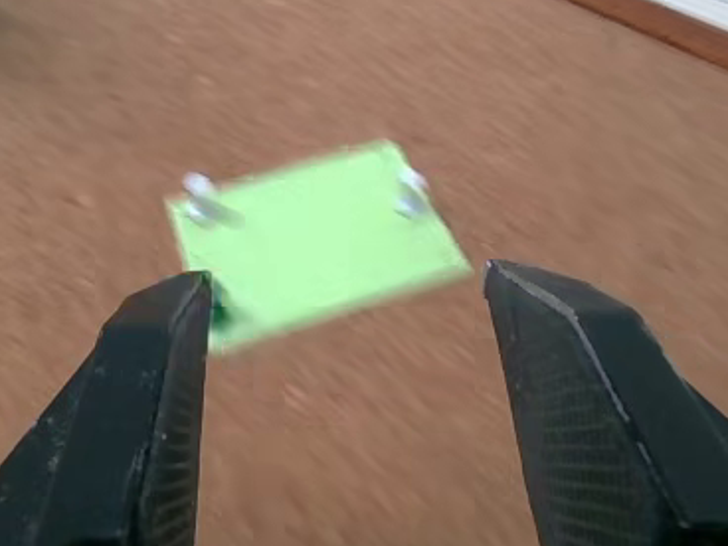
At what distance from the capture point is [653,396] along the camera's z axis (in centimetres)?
7.2

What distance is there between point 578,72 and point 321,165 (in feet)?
0.324

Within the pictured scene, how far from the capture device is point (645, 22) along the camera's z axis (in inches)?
11.29

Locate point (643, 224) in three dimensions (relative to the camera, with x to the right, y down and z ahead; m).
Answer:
(0.080, -0.014, 0.235)

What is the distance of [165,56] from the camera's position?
10.21 inches

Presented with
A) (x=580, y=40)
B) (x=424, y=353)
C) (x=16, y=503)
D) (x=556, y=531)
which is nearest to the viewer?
(x=16, y=503)

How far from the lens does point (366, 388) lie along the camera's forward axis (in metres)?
0.197

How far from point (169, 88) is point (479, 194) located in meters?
0.107

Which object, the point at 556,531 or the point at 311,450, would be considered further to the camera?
the point at 311,450

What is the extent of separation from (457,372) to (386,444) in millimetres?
27

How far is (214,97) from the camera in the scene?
25.0 cm

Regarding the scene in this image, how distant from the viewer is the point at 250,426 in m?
0.189

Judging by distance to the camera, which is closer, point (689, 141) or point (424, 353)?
point (424, 353)

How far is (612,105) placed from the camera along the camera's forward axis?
26.3 centimetres

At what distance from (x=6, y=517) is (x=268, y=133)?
193mm

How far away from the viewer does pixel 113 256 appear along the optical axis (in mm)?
212

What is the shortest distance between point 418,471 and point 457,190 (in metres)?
0.087

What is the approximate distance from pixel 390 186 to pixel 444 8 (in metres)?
0.090

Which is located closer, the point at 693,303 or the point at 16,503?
the point at 16,503

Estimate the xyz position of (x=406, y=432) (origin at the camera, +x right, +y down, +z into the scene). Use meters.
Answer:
(0.010, 0.038, 0.192)

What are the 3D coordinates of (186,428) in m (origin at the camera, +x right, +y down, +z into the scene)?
(-0.018, 0.016, 0.078)

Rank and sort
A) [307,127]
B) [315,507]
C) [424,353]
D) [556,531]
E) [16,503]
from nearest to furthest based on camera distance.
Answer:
[16,503], [556,531], [315,507], [424,353], [307,127]

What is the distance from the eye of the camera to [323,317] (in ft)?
0.681
